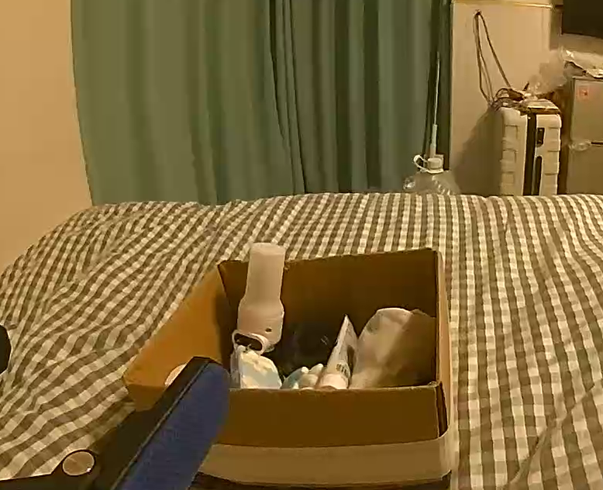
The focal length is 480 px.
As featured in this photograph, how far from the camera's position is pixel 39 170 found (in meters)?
0.87

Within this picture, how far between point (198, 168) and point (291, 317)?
4.393 ft

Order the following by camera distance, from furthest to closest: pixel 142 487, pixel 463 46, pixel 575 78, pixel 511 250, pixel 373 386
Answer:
pixel 463 46 > pixel 575 78 > pixel 511 250 > pixel 373 386 > pixel 142 487

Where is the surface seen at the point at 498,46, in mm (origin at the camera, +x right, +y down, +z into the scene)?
(932, -990, 2066)

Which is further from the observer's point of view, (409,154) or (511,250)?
(409,154)

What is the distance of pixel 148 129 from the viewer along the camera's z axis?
54.33 inches

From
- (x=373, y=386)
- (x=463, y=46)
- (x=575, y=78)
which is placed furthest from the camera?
(x=463, y=46)

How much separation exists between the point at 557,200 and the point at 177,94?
1.26 meters

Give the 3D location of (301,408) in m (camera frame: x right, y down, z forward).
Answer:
(-0.003, 0.098, 0.277)

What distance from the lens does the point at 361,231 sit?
27.00 inches

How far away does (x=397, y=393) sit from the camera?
259 mm

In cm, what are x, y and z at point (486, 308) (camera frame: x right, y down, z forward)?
(19.7, 7.0, 48.7)

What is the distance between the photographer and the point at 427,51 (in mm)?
2124

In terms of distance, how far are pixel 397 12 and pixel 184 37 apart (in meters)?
1.10

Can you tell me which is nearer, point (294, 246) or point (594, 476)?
point (594, 476)

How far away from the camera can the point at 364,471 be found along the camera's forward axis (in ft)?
0.96

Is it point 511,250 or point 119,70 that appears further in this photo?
point 119,70

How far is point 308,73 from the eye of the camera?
227.5 centimetres

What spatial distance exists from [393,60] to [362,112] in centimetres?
30.0

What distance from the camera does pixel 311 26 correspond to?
2.19 meters

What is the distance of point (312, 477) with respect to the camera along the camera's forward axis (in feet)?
1.00

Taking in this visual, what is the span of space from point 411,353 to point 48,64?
934mm

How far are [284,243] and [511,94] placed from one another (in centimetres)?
179.6
